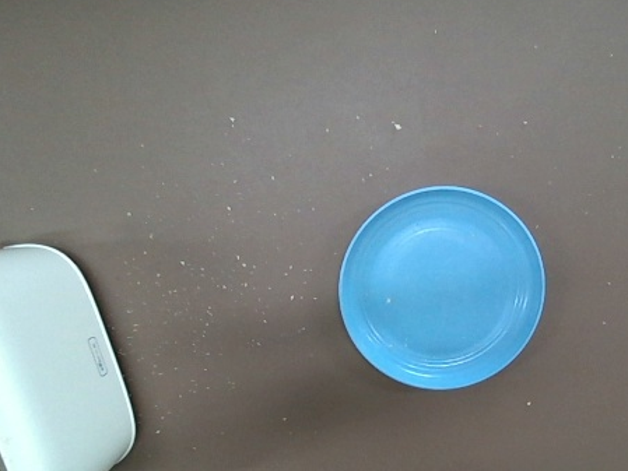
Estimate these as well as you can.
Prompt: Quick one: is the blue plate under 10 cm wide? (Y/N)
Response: N

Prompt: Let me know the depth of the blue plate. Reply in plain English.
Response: 53.1 cm from the camera.

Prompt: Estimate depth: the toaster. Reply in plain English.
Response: Estimated at 40.1 cm.

